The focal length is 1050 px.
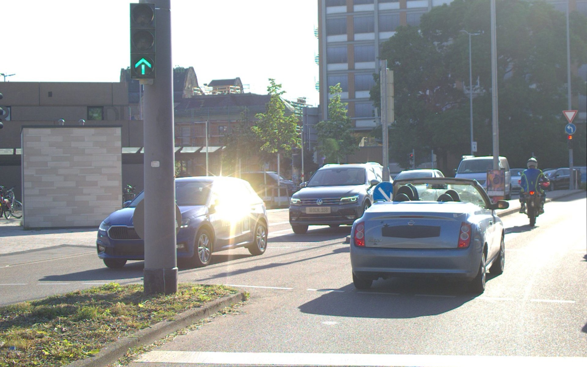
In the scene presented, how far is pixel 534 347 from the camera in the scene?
9217mm

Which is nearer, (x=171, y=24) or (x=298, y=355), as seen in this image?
(x=298, y=355)

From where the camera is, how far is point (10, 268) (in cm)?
1818

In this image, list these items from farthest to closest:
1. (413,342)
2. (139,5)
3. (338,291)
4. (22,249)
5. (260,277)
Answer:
(22,249), (260,277), (338,291), (139,5), (413,342)

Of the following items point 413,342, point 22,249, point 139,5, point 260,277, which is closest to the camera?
point 413,342

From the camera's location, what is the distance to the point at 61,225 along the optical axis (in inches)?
1147

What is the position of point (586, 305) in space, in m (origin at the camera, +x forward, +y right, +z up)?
(12.03, 3.39, -1.43)

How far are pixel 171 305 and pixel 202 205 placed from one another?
21.4ft

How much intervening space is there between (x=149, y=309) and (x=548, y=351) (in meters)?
3.82

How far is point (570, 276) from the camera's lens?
591 inches

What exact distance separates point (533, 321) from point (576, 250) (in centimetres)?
922

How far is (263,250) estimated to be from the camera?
19.7 meters

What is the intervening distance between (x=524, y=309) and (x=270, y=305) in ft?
9.31

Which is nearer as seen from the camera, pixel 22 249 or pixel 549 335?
pixel 549 335

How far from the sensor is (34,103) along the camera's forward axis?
6581cm

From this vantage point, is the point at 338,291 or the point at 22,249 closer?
the point at 338,291

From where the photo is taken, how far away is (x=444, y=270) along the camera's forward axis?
12.2m

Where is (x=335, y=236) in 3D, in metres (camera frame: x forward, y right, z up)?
(24.20, 1.01, -1.30)

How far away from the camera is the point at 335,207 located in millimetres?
24650

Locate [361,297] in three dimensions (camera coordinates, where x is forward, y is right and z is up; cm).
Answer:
(1253, 83, -140)

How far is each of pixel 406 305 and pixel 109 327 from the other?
402 cm

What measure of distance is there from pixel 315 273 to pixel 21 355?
25.7 ft

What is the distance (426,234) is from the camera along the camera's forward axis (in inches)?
481
